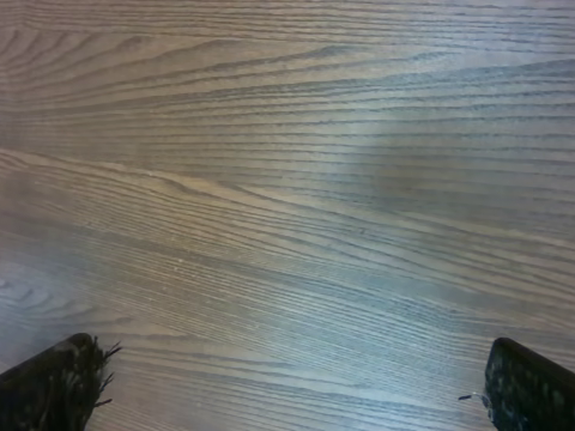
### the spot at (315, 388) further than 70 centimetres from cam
nope

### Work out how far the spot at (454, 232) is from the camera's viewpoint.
From the viewpoint of this photo, the spot at (454, 232) is 29.4 centimetres away.

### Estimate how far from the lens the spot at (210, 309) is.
The distance from the camera to the spot at (210, 309) comes out to 38.6 centimetres.

